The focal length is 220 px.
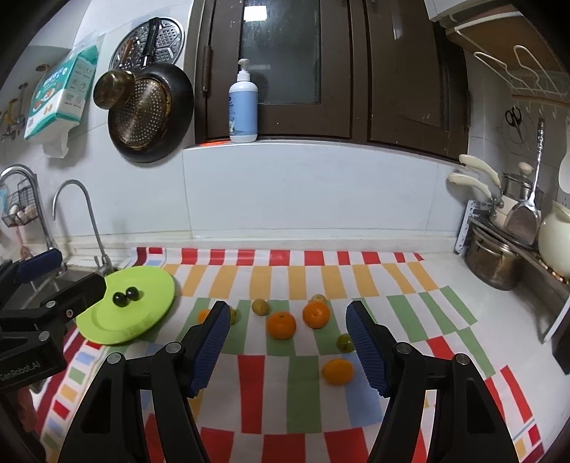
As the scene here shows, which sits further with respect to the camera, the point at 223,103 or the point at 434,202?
the point at 434,202

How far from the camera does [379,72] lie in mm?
374

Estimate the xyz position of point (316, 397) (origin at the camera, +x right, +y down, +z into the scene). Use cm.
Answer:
(3.2, 17.4, 20.6)

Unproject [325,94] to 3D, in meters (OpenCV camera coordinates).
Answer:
(0.084, -0.344, 0.409)

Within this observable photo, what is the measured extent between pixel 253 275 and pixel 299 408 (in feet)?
0.898

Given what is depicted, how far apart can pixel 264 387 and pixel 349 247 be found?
360mm

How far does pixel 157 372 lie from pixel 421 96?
677 mm

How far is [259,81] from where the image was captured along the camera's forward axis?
39.8 cm

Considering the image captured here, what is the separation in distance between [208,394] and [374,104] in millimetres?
628

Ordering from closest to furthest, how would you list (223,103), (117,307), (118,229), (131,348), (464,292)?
1. (131,348)
2. (117,307)
3. (464,292)
4. (223,103)
5. (118,229)

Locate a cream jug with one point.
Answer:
(555, 242)

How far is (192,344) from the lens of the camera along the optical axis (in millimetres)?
75

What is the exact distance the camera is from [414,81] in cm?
37.8

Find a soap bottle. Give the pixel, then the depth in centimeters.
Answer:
[243, 106], 36.3 centimeters

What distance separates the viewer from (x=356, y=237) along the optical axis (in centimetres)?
48.9

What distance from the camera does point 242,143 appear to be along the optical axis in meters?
0.405

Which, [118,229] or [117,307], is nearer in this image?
[117,307]

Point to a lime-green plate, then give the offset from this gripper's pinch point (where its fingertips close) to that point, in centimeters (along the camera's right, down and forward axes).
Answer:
[142, 316], offset (-24.5, 8.2, 16.3)

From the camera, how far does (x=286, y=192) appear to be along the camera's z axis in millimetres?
446

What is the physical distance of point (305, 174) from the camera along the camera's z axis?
1.410 feet
